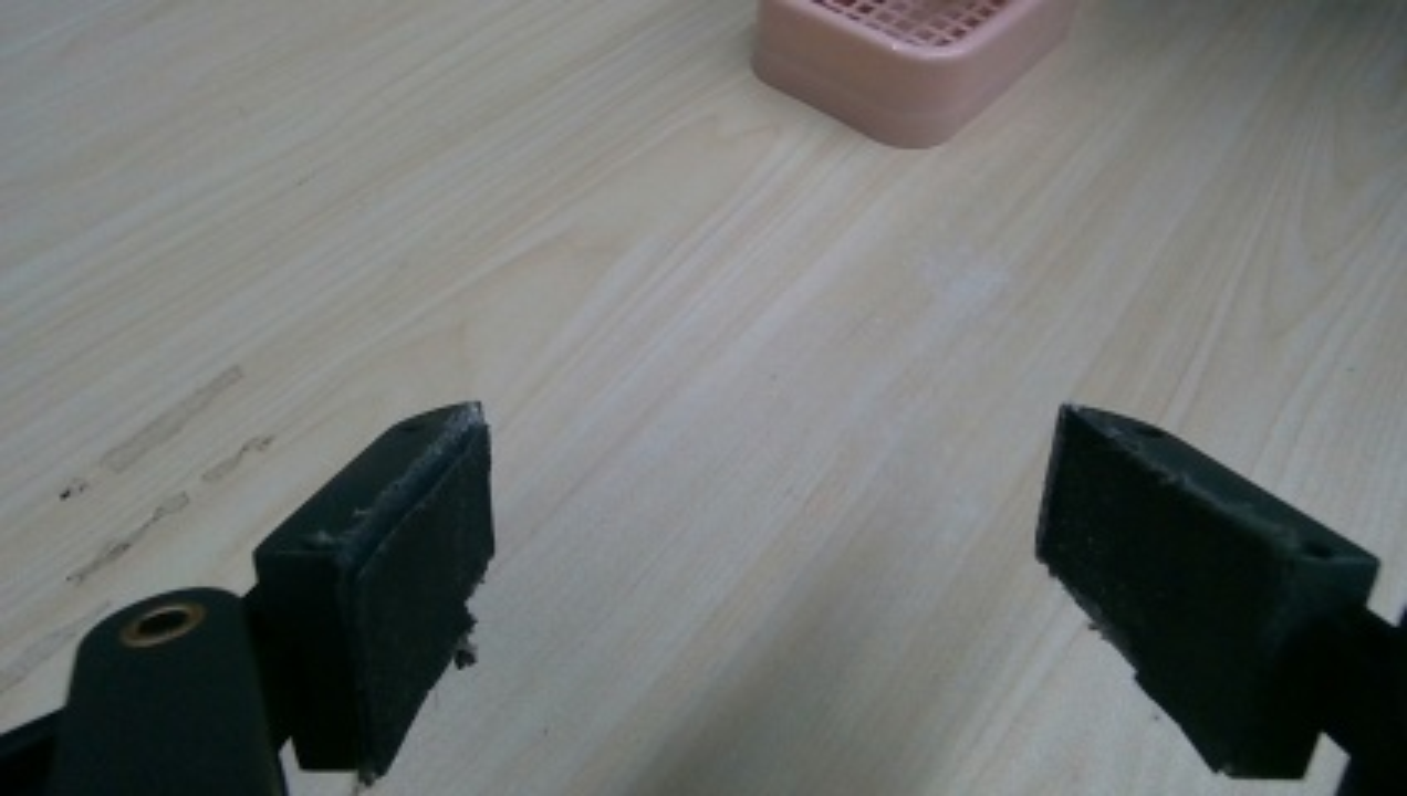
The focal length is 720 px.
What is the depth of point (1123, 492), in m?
0.082
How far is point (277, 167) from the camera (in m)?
0.251
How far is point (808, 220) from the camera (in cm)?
23.7
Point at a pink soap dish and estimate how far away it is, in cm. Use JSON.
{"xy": [900, 64], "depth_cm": 23.3}
